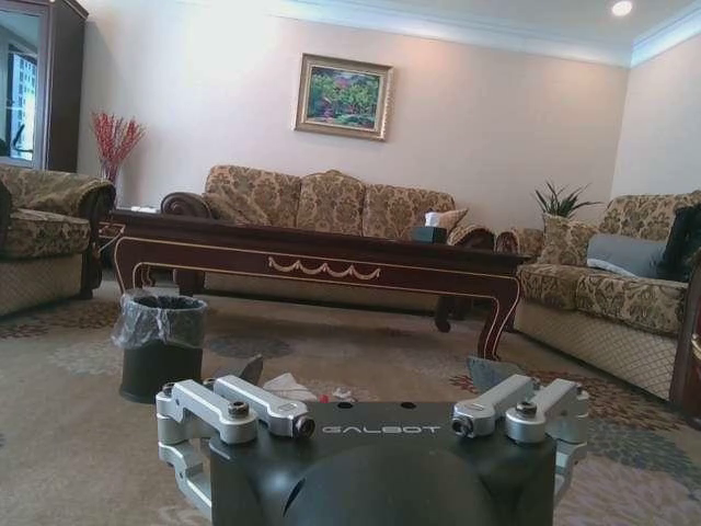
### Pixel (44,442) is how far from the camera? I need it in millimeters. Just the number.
921

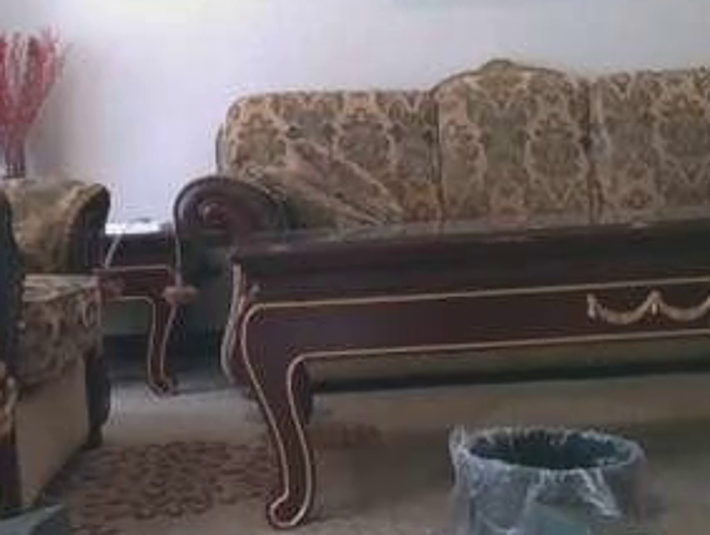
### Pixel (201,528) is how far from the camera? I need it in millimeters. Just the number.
1799

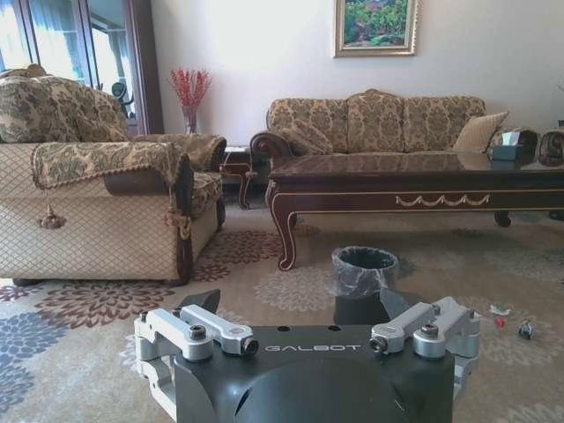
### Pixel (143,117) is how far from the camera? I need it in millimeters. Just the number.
3266

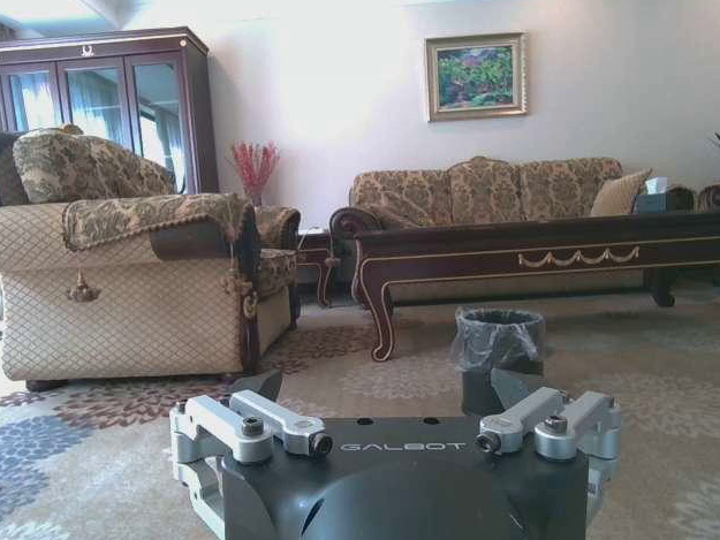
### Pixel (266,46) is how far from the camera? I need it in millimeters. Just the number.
3755

